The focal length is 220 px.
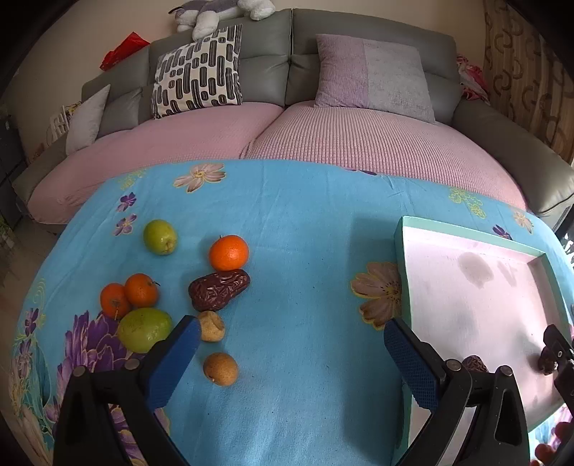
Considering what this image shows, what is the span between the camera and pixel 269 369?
0.479 feet

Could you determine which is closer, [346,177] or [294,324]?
[294,324]

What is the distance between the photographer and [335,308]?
17.7 centimetres

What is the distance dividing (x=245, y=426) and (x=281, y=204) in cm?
22.9

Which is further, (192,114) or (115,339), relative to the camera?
(192,114)

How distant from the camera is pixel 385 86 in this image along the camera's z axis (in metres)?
0.481

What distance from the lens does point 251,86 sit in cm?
66.5

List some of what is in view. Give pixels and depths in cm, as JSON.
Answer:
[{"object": "tray", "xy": [401, 272], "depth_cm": 17.2}, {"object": "blue flowered cloth", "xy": [294, 222], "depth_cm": 24.0}, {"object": "date", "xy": [219, 290], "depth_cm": 17.0}]

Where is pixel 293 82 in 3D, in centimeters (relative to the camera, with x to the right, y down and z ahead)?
(1.2, -66.8, 67.3)

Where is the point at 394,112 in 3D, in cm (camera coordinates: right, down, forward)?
(31.9, -43.1, 51.9)

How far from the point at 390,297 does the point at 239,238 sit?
0.147 m

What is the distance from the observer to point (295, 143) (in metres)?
0.390

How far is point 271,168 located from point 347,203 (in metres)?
0.126

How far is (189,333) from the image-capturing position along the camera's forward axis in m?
0.091

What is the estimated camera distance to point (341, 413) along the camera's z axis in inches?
4.77

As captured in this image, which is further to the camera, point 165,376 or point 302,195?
point 302,195

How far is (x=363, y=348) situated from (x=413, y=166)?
34.3 centimetres

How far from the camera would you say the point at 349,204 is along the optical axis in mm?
259
